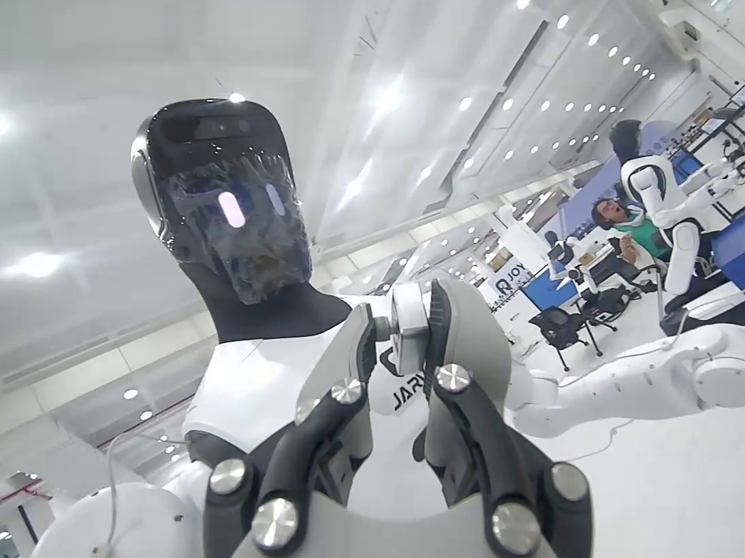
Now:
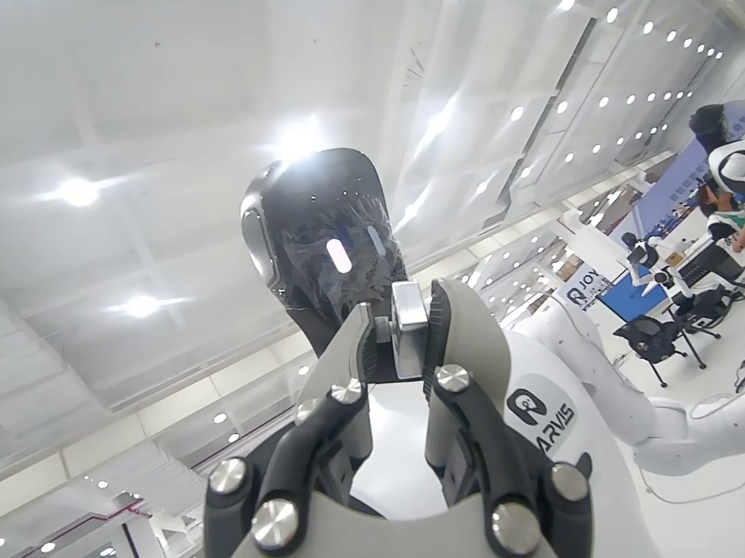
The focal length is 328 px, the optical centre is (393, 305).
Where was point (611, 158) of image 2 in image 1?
[546, 160]
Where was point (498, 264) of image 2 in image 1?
[436, 250]
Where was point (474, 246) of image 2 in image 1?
[414, 230]
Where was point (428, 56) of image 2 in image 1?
[382, 29]
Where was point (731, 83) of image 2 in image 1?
[658, 104]
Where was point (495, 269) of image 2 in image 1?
[432, 254]
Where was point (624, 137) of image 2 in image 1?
[559, 141]
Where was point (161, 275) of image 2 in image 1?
[66, 230]
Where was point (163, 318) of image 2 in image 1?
[64, 280]
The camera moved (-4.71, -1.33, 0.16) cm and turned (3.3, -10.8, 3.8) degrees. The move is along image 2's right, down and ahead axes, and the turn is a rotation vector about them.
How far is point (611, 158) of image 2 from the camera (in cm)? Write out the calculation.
In image 1: (546, 160)
Lens distortion: small
Corrected for the turn = (546, 160) rotated by (-3.3, 10.8, -3.8) degrees = (613, 155)
Shift in y = 155 − 158 = -3 px, too small to triangulate
Depth ≈ 659.9 cm
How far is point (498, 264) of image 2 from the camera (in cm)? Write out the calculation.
In image 1: (436, 250)
Lens distortion: small
Corrected for the turn = (436, 250) rotated by (-3.3, 10.8, -3.8) degrees = (497, 262)
Shift in y = 262 − 264 = -2 px, too small to triangulate
Depth ≈ 618.0 cm
